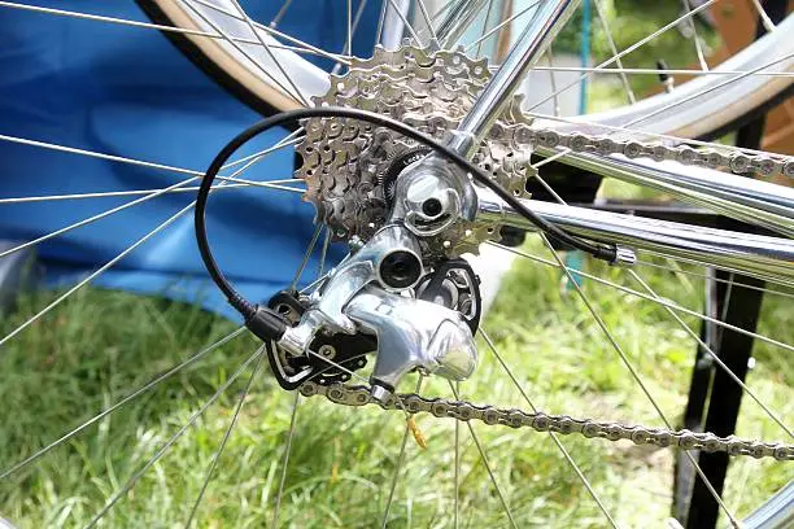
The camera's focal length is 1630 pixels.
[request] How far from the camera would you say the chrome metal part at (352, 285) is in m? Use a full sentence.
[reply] The camera's distance to the chrome metal part at (352, 285) comes out to 0.783 metres.
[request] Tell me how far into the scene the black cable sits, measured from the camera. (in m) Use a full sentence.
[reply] Relative to the camera, the black cable sits at a depth of 0.756 metres.
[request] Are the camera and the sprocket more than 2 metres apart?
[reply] No
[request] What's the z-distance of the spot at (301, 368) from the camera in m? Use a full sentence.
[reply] Looking through the camera, the spot at (301, 368) is about 0.807 metres away.
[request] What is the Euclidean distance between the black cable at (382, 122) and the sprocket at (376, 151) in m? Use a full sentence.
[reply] The segment joining the black cable at (382, 122) and the sprocket at (376, 151) has a length of 0.069 metres.
